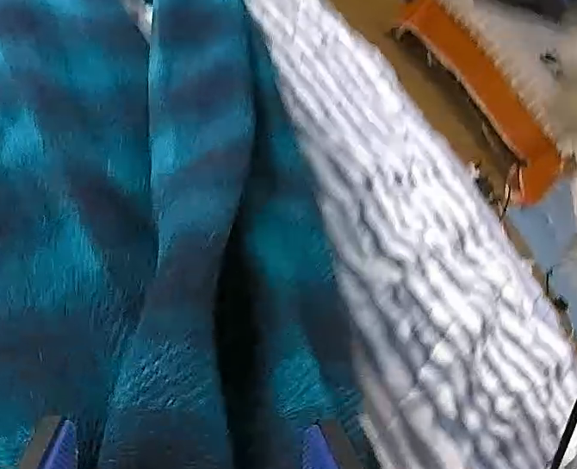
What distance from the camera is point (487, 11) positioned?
1677 mm

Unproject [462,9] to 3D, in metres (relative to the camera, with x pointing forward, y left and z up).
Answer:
(1.542, -0.577, 0.724)

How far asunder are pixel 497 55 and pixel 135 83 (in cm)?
157.0

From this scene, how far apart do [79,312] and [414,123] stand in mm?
360

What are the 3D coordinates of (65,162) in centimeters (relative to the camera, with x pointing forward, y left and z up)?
(18.3, 8.1, 2.8)

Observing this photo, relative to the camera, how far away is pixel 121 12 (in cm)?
26.5

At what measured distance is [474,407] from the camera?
28.0 centimetres

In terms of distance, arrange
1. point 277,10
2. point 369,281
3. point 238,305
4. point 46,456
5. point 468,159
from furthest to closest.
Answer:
point 468,159, point 277,10, point 369,281, point 238,305, point 46,456

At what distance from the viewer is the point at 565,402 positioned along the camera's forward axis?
353mm

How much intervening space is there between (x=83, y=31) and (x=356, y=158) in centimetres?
18.7

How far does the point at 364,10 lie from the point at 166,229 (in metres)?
1.690

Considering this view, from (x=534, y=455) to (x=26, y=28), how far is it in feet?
1.219

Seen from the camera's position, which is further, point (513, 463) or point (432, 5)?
point (432, 5)

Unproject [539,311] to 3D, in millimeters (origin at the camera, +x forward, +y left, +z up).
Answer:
(406, -212, -57)

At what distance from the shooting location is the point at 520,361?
0.340 m

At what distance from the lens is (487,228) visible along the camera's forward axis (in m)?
0.423

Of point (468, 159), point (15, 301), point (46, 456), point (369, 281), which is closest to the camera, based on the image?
point (46, 456)

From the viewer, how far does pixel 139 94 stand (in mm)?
231

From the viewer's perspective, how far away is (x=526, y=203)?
155.9 centimetres

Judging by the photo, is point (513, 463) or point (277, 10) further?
point (277, 10)

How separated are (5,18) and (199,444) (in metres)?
0.208

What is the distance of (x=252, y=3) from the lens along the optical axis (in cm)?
39.7

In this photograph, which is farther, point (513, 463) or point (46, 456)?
point (513, 463)
